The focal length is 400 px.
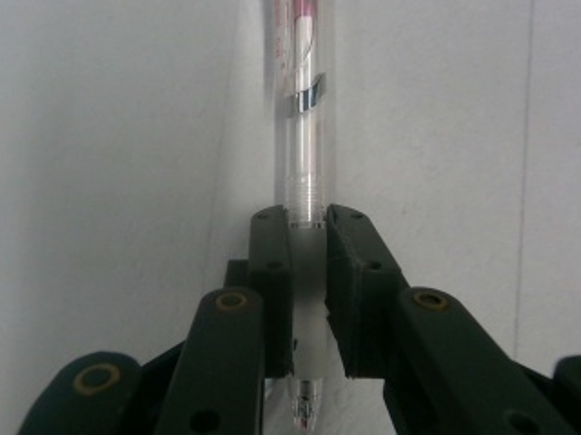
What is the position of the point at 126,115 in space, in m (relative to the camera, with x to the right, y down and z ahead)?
(-0.047, -0.029, 0.110)

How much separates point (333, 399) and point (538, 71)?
0.116m

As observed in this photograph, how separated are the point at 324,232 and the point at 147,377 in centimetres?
4.9

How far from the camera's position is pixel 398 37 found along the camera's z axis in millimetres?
121

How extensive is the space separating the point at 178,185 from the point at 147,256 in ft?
0.071

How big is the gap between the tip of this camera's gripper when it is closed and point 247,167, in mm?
26

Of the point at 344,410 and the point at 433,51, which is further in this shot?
the point at 433,51

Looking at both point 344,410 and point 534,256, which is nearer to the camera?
point 344,410

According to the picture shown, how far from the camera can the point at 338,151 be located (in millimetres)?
114

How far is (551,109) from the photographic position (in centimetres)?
12.5

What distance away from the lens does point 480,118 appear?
12.2cm

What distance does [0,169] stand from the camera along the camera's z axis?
10.4cm

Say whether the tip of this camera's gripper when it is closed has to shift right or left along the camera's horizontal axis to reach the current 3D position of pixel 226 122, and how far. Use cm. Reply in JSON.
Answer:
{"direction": "left", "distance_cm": 2.2}

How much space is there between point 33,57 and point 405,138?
11.0cm

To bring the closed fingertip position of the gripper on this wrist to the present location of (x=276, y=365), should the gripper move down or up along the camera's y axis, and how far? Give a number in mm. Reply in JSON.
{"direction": "down", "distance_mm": 22}

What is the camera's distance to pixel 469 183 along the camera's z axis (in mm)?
121

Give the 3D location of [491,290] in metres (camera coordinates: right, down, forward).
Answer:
(0.059, 0.022, 0.119)

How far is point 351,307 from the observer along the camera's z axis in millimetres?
74

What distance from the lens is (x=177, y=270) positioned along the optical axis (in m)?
0.109

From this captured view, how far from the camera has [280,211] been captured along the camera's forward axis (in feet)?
0.319

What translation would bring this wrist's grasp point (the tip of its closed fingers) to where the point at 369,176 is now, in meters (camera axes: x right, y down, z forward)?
(0.020, -0.018, 0.004)

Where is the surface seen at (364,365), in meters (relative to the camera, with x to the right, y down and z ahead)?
(0.014, 0.028, 0.075)

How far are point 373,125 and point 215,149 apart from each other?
47 mm

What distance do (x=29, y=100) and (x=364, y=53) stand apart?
97 millimetres
